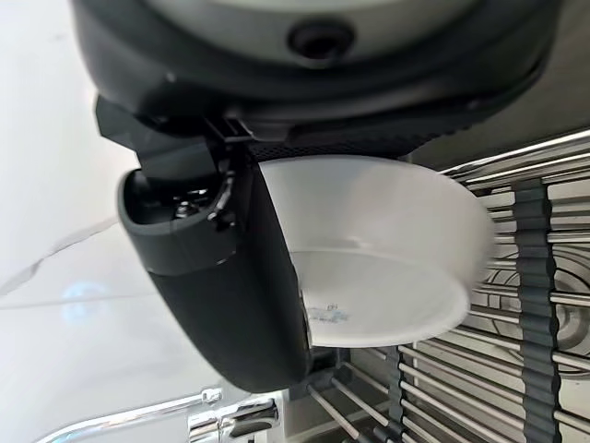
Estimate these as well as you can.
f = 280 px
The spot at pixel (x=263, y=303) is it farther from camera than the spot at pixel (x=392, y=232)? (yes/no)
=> No.
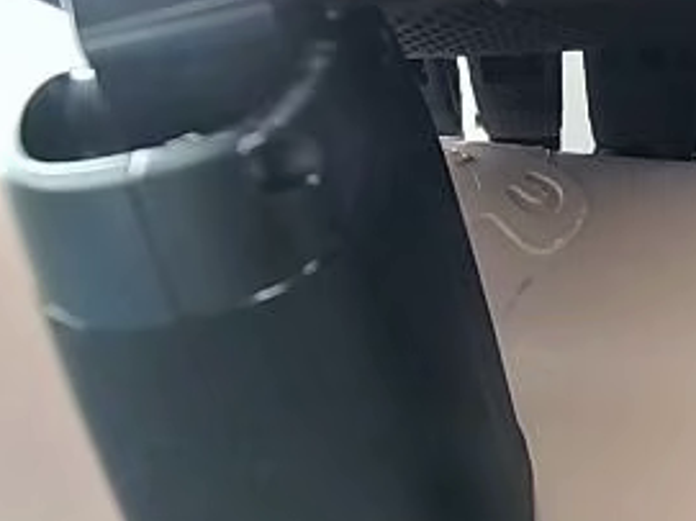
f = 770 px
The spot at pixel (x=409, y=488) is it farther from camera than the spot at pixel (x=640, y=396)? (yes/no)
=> No.
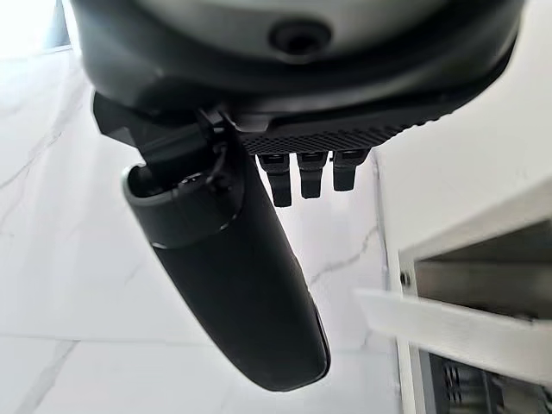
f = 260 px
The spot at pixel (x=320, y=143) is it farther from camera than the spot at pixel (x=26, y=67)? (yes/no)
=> No.
